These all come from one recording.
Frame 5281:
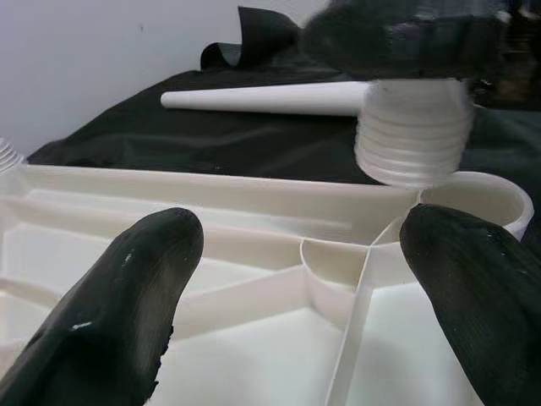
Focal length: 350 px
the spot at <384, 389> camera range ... 5.2 inches
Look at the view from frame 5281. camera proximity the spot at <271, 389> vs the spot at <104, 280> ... the spot at <104, 280>
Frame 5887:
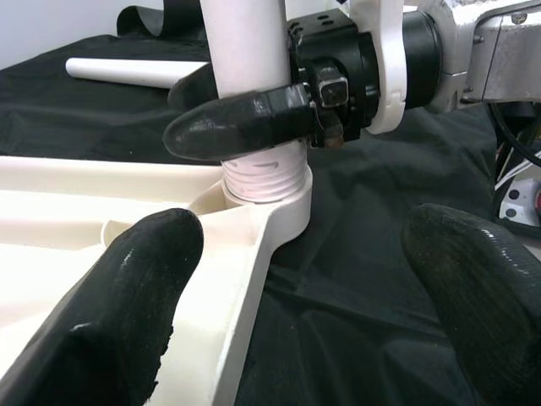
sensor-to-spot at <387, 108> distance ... 6.0 inches
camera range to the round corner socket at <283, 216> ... 7.5 inches
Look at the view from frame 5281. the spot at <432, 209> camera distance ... 3.6 inches
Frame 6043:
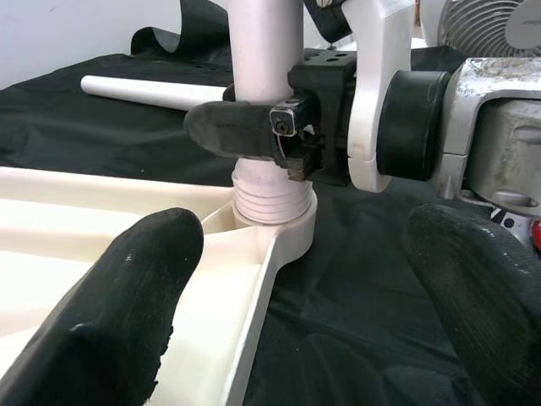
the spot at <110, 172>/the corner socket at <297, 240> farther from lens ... the spot at <110, 172>
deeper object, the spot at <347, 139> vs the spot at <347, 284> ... the spot at <347, 284>
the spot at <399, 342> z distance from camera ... 7.1 inches
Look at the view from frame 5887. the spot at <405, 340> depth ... 6.5 inches
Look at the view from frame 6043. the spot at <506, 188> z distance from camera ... 4.4 inches
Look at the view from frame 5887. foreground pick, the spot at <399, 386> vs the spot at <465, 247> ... the spot at <465, 247>
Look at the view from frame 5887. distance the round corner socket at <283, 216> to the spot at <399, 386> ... 3.9 inches
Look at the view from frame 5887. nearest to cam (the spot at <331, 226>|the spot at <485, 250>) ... the spot at <485, 250>
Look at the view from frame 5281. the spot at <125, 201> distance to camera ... 10.5 inches
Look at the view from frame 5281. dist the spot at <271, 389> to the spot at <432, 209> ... 4.2 inches
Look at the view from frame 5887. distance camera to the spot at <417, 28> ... 6.1 inches
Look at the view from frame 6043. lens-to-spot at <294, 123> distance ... 5.1 inches
